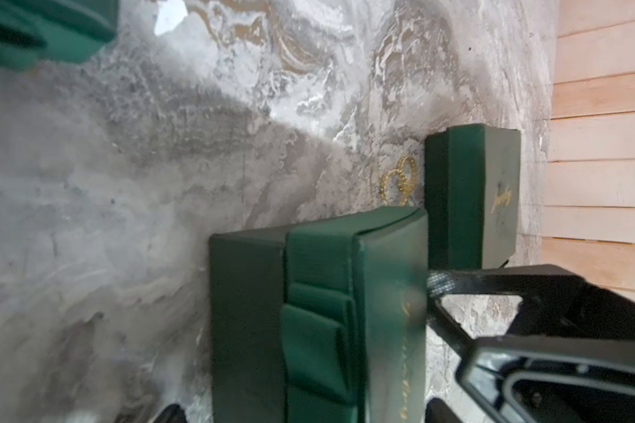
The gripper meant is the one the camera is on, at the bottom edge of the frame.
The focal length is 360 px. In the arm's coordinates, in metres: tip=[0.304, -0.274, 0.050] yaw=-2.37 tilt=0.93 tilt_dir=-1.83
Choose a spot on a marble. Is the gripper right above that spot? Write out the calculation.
Marble: pixel (14, 207)
Going straight down, the gripper lands at: (306, 416)
Offset right in the image ≈ -0.054 m
Offset up in the image ≈ 0.052 m
Image right, in the arm's axes = (cos(yaw), sin(yaw)) = (cos(-2.37), sin(-2.37)) = (-0.717, -0.697)
Image up, in the arm's axes = (-sin(yaw), cos(yaw)) = (0.697, -0.717)
Move = offset right · image right + offset up · image up = -0.054 · (-0.717, -0.697) + 0.052 · (0.697, -0.717) = (0.075, 0.000) m
Goal = tip + move = (0.304, -0.274) + (0.075, 0.000) = (0.379, -0.274) m
Distance to move = √(0.075² + 0.000²) = 0.075 m
Lined up (within 0.02 m)? 0.075 ≥ 0.02, so no
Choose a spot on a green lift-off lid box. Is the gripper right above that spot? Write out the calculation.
Green lift-off lid box: pixel (317, 287)
Going straight down, the gripper lands at: (306, 416)
Offset right in the image ≈ -0.006 m (measured in the arm's xy plane; from this camera angle, the point appears right of the landing spot)
Offset up in the image ≈ 0.034 m
Image right, in the arm's axes = (cos(yaw), sin(yaw)) = (cos(-2.37), sin(-2.37)) = (-0.717, -0.697)
Image up, in the arm's axes = (-sin(yaw), cos(yaw)) = (0.697, -0.717)
Move = offset right · image right + offset up · image up = -0.006 · (-0.717, -0.697) + 0.034 · (0.697, -0.717) = (0.028, -0.020) m
Goal = tip + move = (0.304, -0.274) + (0.028, -0.020) = (0.332, -0.294) m
Distance to move = √(0.028² + (-0.020)²) = 0.034 m
Lined up (within 0.02 m)? 0.034 ≥ 0.02, so no
